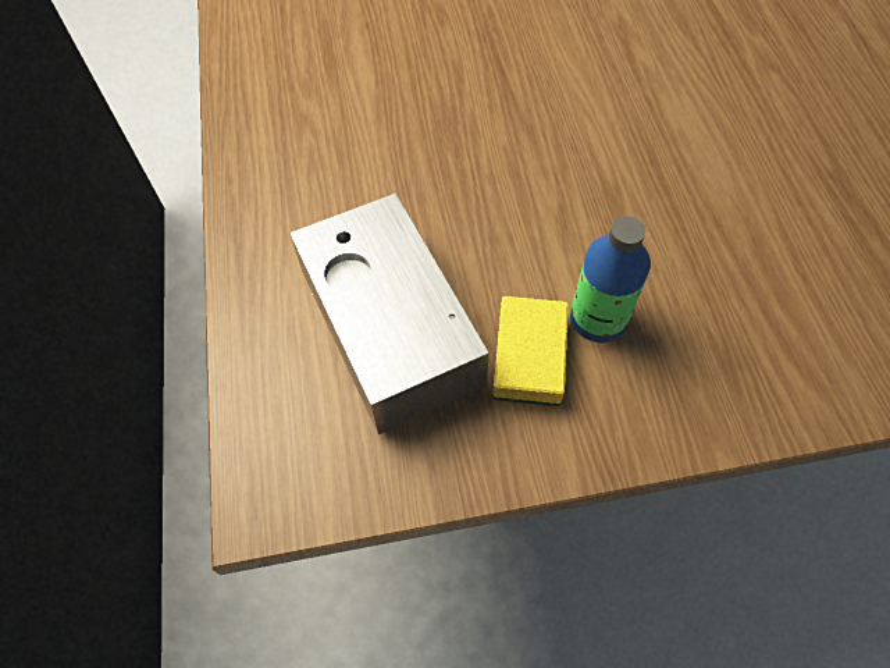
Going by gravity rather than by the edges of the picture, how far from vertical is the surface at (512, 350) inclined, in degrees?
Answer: 90
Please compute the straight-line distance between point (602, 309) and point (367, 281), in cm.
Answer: 23.0
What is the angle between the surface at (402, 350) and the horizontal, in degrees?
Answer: 0
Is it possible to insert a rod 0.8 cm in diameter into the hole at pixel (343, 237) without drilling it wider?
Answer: Yes
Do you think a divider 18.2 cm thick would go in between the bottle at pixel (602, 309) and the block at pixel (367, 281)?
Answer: No
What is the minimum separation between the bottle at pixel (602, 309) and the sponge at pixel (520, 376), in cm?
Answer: 0.6
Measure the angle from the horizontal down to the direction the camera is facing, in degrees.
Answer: 60
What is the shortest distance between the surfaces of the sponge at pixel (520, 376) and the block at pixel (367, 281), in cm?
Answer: 0.7
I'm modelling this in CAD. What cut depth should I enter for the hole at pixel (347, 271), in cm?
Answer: 1.3
